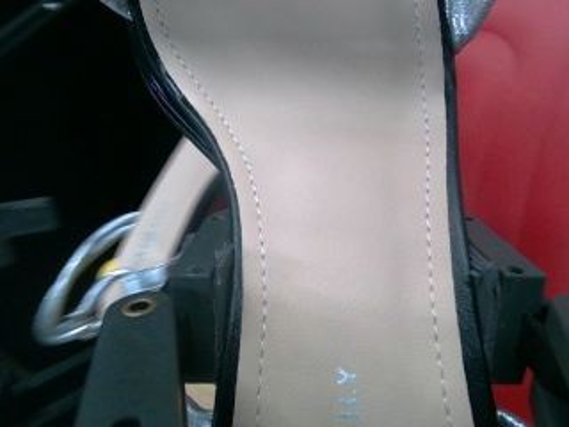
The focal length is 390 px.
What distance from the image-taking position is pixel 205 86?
0.278 feet

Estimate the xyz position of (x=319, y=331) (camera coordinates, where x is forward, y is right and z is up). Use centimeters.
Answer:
(7.0, 0.6, -2.2)

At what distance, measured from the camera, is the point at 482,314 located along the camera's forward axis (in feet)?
0.225

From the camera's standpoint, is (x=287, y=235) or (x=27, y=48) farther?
(x=27, y=48)

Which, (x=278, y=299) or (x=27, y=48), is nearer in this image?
(x=278, y=299)

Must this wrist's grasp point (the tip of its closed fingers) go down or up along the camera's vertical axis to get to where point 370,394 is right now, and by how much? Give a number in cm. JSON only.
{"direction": "down", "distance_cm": 2.4}

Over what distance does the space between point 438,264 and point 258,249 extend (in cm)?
3.5

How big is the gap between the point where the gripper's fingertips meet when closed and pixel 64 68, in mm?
1168

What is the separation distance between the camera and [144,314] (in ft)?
0.205

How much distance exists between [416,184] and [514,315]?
3.0cm

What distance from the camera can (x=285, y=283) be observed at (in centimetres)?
7.4

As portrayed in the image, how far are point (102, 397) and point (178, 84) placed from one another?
62 mm

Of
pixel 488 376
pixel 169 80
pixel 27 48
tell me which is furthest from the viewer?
pixel 27 48

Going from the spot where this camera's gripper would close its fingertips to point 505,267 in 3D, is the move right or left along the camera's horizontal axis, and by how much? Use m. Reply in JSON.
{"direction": "right", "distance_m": 0.024}

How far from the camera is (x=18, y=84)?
1.000m

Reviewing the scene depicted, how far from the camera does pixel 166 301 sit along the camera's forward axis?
0.065 m

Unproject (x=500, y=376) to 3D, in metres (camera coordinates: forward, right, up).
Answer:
(0.066, 0.039, -0.029)

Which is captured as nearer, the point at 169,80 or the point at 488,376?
the point at 488,376

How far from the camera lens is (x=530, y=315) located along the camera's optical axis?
64 mm

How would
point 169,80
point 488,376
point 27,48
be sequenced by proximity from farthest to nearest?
point 27,48 > point 169,80 > point 488,376

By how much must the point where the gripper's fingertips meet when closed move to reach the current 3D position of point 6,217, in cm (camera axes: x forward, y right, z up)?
(16.6, -20.8, 0.3)

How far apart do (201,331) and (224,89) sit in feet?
0.165

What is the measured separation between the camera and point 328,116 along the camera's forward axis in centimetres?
8.4

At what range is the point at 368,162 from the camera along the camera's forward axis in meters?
0.082

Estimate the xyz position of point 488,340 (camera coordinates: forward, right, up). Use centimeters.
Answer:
(6.7, 3.6, -2.3)

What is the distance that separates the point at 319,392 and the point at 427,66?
69 millimetres

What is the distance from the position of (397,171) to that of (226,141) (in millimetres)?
37
